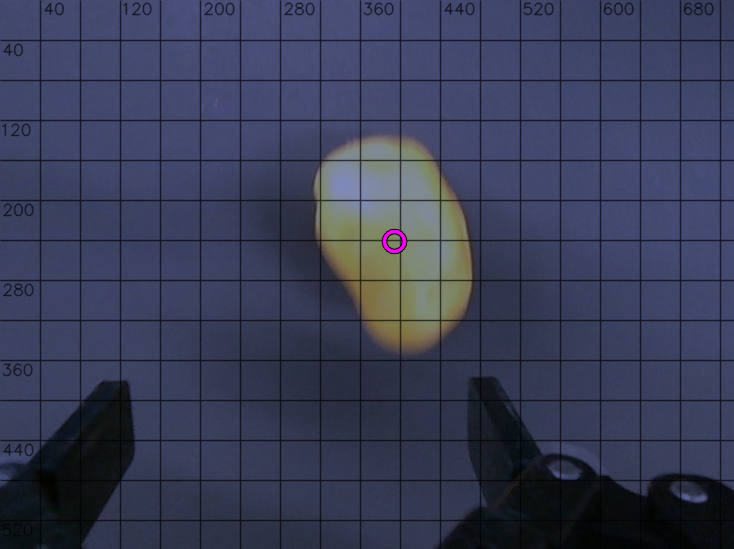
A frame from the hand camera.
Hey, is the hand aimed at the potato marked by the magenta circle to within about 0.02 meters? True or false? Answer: False.
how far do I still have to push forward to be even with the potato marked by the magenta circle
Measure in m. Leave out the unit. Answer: 0.060
